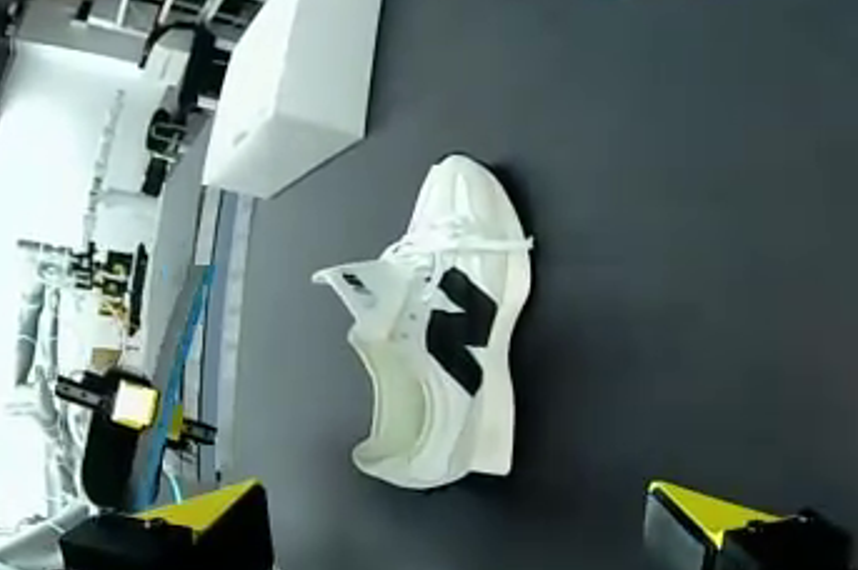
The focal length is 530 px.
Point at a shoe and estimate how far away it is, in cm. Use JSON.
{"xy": [436, 308], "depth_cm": 40.6}
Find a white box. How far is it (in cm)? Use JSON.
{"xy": [291, 108], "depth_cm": 62.0}
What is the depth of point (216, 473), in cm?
120.8
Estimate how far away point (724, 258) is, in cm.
31.0
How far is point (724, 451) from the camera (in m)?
0.29
